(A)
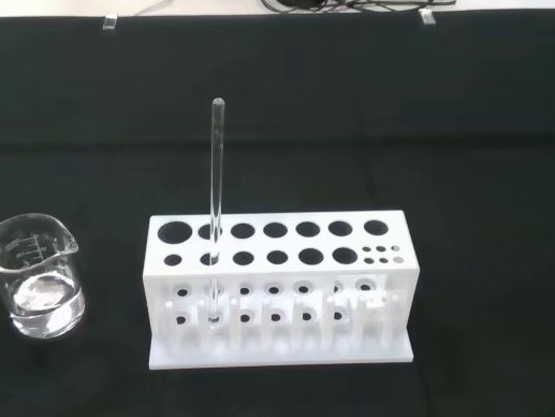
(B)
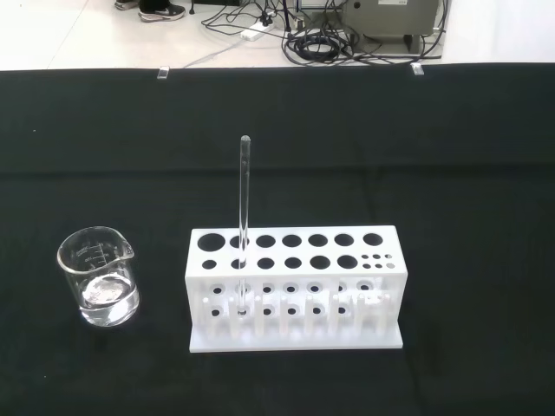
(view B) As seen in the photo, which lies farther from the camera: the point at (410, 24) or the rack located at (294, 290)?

point at (410, 24)

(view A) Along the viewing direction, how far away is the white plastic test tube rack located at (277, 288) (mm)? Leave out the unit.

566

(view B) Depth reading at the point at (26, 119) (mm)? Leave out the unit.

910

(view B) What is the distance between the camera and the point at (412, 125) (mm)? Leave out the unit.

904

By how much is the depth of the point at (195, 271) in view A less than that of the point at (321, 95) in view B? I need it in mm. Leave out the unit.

441

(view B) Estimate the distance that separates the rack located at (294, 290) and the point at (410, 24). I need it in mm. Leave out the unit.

2288

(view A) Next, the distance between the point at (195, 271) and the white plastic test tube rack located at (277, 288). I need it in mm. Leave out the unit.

76

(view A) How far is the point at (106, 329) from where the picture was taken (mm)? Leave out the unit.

598

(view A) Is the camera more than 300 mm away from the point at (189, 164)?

yes

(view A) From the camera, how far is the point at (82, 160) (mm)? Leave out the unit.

772

